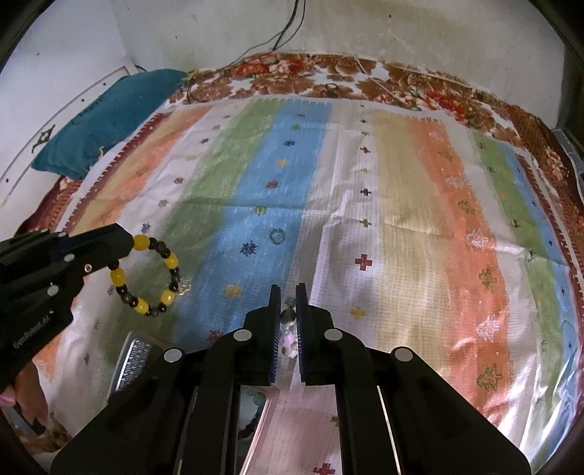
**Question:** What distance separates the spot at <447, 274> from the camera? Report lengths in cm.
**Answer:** 22.8 centimetres.

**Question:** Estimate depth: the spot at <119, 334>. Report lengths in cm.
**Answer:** 20.7 centimetres.

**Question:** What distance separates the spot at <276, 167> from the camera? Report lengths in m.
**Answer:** 0.363 metres.

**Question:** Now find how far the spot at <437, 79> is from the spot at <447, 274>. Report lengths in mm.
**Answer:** 738 millimetres.

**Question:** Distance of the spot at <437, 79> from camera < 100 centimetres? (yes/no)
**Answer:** Yes.

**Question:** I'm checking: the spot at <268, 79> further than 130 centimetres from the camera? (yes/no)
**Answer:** No.

